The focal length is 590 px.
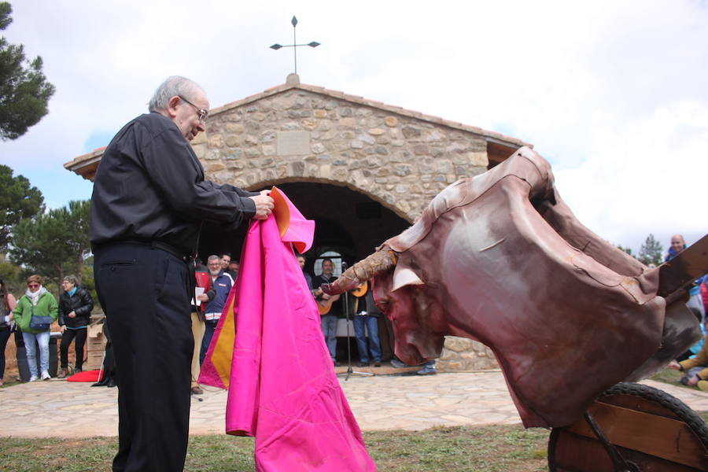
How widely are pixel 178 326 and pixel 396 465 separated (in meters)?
1.59

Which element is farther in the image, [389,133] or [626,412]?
[389,133]

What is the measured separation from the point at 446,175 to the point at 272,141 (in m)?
2.73

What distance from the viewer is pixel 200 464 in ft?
10.7

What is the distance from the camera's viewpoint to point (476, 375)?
27.7ft

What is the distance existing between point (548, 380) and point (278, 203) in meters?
1.41

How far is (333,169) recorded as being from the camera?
9125 mm

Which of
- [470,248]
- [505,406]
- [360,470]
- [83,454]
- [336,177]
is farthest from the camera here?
[336,177]

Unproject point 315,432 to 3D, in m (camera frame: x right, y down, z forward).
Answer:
(-0.14, 0.72, 2.18)

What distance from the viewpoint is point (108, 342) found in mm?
7738

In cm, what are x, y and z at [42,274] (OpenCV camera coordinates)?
(-1244, 153, 2367)

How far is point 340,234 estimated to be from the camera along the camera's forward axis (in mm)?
13656

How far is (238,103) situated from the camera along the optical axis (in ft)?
29.6

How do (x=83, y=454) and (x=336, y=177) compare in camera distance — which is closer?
(x=83, y=454)

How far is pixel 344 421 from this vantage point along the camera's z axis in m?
2.32

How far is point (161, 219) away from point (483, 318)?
1.20m

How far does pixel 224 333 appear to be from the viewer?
262 centimetres

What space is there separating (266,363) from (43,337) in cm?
847

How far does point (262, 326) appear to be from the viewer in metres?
2.33

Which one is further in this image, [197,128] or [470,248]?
[197,128]

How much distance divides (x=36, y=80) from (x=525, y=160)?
744 inches

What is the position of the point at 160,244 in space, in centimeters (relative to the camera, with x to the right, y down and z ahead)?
(-71, 3, 217)

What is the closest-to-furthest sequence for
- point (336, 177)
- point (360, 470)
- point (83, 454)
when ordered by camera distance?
1. point (360, 470)
2. point (83, 454)
3. point (336, 177)
